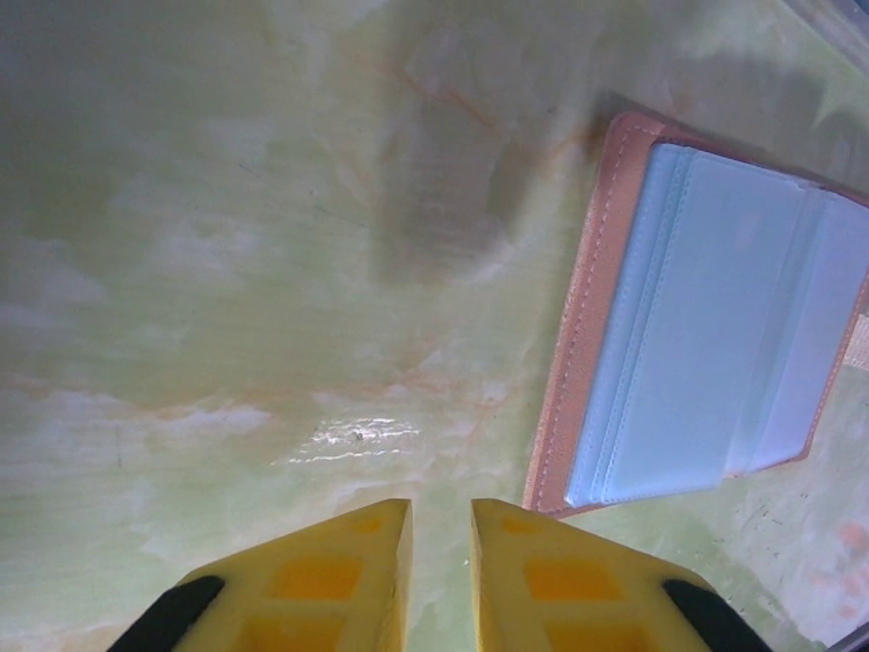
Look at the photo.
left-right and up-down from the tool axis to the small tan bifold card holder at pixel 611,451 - 5 centimeters to the right; 3 centimeters down
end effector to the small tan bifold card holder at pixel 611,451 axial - 4 centimeters
